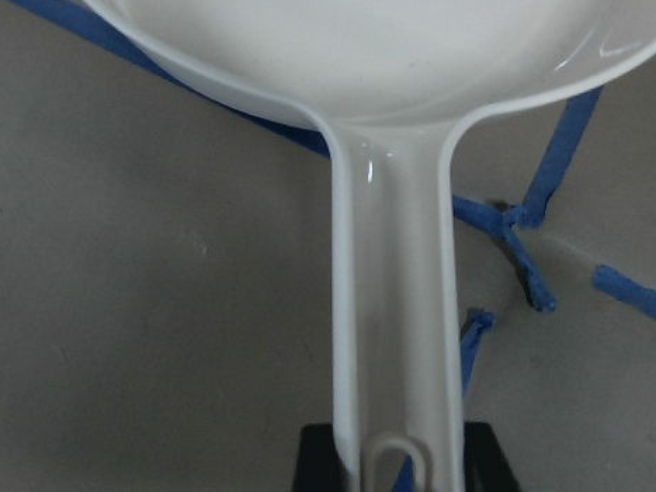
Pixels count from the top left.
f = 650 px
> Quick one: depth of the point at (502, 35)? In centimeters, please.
21.2
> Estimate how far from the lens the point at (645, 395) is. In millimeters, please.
230
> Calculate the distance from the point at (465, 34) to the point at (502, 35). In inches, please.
0.5
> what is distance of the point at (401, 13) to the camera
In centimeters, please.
21.6
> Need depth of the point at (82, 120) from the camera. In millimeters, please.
224
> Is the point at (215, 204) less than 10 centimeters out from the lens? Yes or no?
no
